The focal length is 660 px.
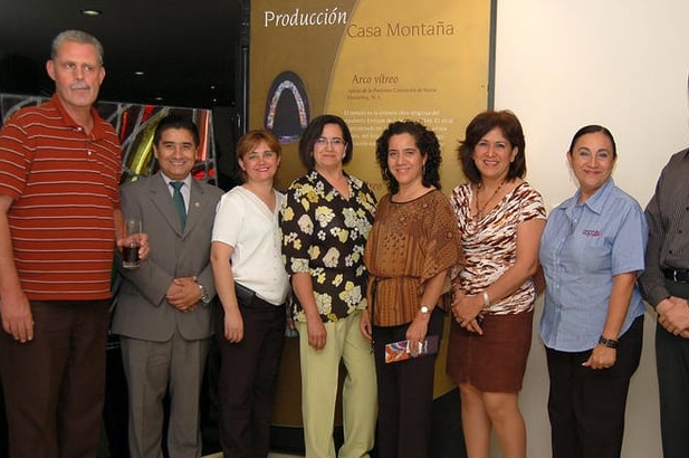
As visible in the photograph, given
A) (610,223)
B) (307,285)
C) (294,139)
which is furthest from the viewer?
(294,139)

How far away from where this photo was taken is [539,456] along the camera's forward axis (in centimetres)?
330

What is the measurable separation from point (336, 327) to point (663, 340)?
1.40m

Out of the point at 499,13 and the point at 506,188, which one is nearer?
the point at 506,188

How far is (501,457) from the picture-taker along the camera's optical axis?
3.32 metres

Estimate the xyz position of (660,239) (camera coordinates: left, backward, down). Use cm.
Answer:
(-123, -252, 4)

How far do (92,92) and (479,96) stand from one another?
5.76 feet

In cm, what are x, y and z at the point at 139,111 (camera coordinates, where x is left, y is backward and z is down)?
(100, -331, -57)

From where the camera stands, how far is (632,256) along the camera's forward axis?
237 cm

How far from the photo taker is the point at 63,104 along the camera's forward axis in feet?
9.04

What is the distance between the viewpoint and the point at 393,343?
2785 mm

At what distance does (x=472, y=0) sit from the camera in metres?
3.23

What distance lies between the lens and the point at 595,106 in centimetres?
316

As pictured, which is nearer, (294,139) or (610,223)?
(610,223)

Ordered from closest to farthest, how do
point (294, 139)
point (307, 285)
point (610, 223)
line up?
point (610, 223), point (307, 285), point (294, 139)

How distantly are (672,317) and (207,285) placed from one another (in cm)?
199

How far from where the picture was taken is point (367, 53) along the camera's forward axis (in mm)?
3418

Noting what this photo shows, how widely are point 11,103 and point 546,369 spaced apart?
2775 mm

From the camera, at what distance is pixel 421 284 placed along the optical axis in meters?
2.74

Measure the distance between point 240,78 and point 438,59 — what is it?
1.07m

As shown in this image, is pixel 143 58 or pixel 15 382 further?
pixel 143 58

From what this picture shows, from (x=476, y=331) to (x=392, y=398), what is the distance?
1.63 ft

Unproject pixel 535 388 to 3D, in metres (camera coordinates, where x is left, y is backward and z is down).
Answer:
(-0.97, -3.31, 0.81)
